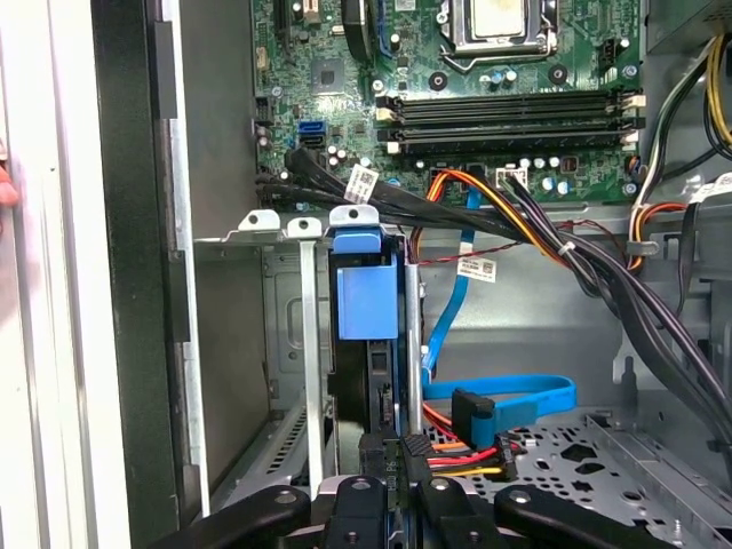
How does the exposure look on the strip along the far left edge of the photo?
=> Very bright, overexposed
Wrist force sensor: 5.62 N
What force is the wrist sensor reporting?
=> 5.62 N
whats closer to the camera the spot at (36, 254) or the spot at (542, 122)
=> The spot at (542, 122).
farther from camera: the spot at (496, 62) or the spot located at (365, 388)?
=> The spot at (496, 62).
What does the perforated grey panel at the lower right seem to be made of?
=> Sheet metal
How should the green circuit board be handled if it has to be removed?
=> Hold it by its edges and avoid touching the components or contacts.
